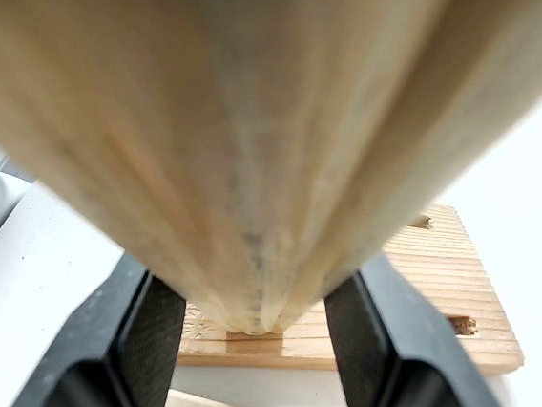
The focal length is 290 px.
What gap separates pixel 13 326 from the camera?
0.549ft

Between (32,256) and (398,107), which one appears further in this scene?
(32,256)

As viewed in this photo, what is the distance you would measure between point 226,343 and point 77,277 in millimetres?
123

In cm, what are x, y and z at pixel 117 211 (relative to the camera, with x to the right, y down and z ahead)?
(-2.6, 0.1, 4.8)

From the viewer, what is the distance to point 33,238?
0.656ft

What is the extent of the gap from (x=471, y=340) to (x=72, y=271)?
0.798 ft

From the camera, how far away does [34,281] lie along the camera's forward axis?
0.18 m

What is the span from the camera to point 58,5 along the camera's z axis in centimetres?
2.8

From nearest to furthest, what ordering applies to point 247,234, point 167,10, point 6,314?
point 167,10, point 247,234, point 6,314

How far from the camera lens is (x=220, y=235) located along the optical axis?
2.05 inches

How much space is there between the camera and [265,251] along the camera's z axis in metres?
0.06

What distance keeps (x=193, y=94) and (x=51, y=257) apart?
21.9 centimetres

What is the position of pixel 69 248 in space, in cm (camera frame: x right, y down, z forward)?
(-14.1, 3.2, 20.0)

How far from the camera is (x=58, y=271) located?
190mm

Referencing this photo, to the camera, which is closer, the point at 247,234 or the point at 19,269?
the point at 247,234

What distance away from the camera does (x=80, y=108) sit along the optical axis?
0.116 feet

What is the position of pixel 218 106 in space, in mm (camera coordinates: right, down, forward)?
(-6, -12, 35)

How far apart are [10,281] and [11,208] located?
0.06 m

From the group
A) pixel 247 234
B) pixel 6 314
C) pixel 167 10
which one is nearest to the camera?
pixel 167 10

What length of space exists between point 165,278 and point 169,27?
54 mm

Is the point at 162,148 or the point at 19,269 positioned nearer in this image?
the point at 162,148

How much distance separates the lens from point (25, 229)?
20.2 centimetres
